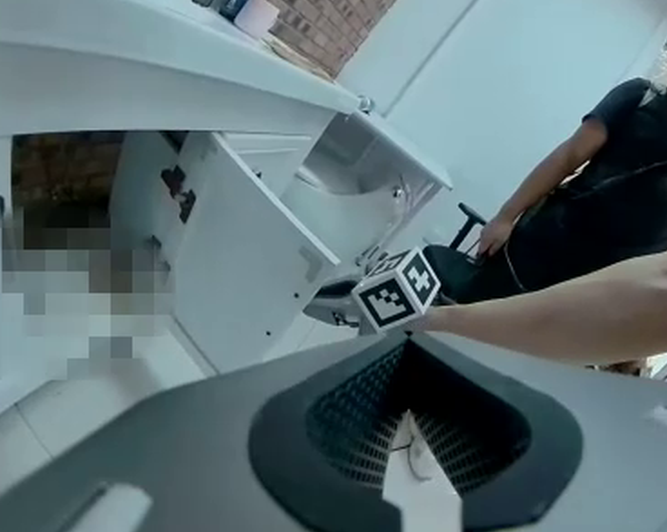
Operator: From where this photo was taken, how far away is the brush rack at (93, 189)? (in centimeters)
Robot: Not in frame
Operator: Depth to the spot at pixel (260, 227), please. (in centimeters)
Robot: Approx. 41.4 centimeters
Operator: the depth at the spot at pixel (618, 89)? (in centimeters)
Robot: Approx. 34.4 centimeters
